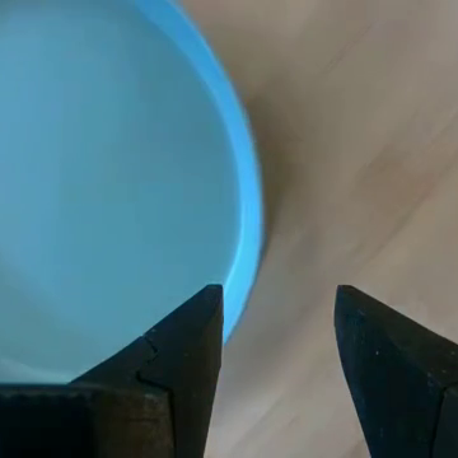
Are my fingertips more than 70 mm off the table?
nope
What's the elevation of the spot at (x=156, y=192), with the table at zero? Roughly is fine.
about 0 mm
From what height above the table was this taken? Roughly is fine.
about 148 mm
